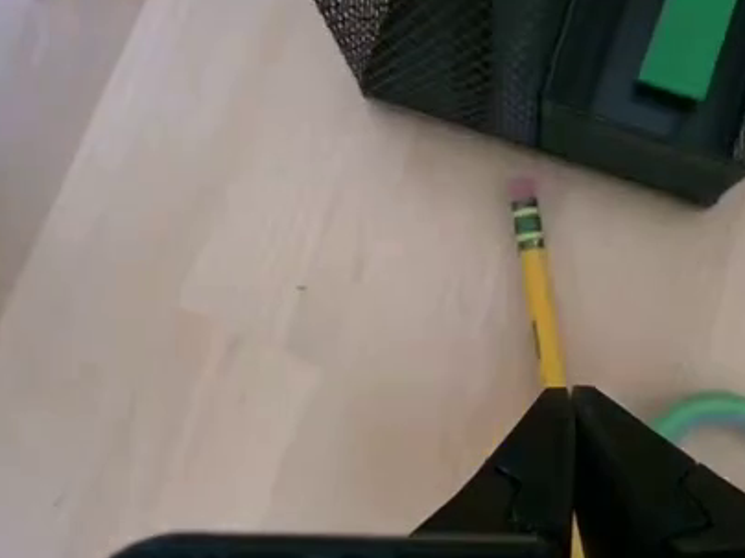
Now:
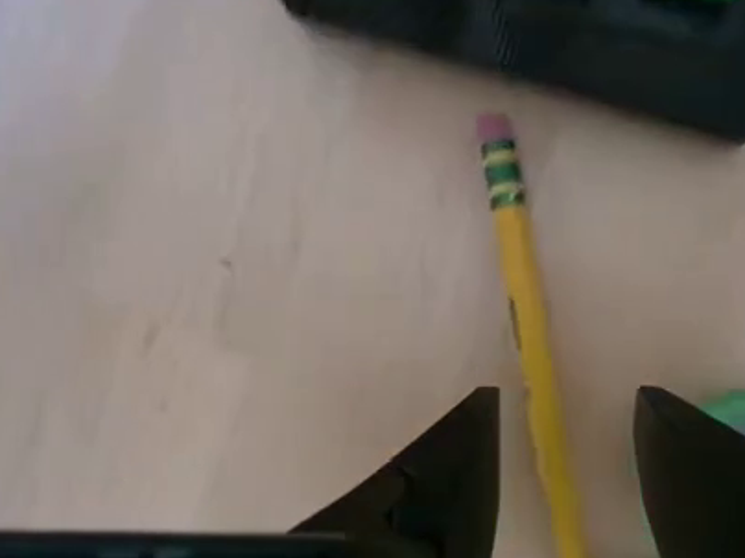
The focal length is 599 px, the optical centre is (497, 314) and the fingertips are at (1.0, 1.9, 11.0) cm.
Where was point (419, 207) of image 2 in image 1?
[459, 246]
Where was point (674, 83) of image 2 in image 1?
[658, 164]
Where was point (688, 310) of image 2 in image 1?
[665, 328]
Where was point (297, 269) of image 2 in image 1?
[359, 293]
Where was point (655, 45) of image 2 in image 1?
[647, 138]
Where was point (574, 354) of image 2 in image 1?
[578, 361]
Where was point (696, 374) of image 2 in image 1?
[670, 377]
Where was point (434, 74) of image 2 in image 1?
[472, 145]
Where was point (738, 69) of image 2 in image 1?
[706, 158]
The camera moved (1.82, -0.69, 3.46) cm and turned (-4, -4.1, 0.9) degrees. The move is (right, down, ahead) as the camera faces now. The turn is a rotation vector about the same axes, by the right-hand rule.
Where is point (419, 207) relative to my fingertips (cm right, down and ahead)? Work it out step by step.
Match in image 1: (459, 246)
Lens distortion: small
Without the rotation = (459, 246) rotated by (4, 4.1, -0.9) degrees = (500, 204)
Parallax in x = 500 − 419 = 81 px
Pixels from centre = 500 − 497 = 3 px
Depth = (focal length × move right − pixels from centre × move ahead) ÷ parallax = (599 × 1.82 − 3 × 3.46) ÷ 81 = (1090.18 − 10.38) ÷ 81 = 1079.8 ÷ 81 = 13.3 cm
Right of the camera = (x − centre x) × depth ÷ focal length = (419 − 497) × 13.3 ÷ 599 = -1.7 cm
Down from the camera = (y − centre y) × depth ÷ focal length = (207 − 314) × 13.3 ÷ 599 = -2.4 cm
From the fingertips = (right, down, depth) − fingertips = (-1.7, -2.4, 13.3) − (1.0, 1.9, 11.0) = (-2.7, -4.3, 2.3) cm
Would the fingertips close on that exact spot? no
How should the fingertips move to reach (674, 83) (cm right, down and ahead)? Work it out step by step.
Match in image 1: (658, 164)
Lens distortion: small
Without the rotation = (658, 164) rotated by (4, 4.1, -0.9) degrees = (706, 112)
Parallax in x = 706 − 674 = 32 px
Pixels from centre = 706 − 497 = 209 px
Depth = (focal length × move right − pixels from centre × move ahead) ÷ parallax = (599 × 1.82 − 209 × 3.46) ÷ 32 = (1090.18 − 723.14) ÷ 32 = 367.04 ÷ 32 = 11.5 cm
Right of the camera = (x − centre x) × depth ÷ focal length = (674 − 497) × 11.5 ÷ 599 = 3.4 cm
Down from the camera = (y − centre y) × depth ÷ focal length = (83 − 314) × 11.5 ÷ 599 = -4.4 cm
From the fingertips = (right, down, depth) − fingertips = (3.4, -4.4, 11.5) − (1.0, 1.9, 11.0) = (2.4, -6.3, 0.5) cm
Would the fingertips close on that exact spot? no
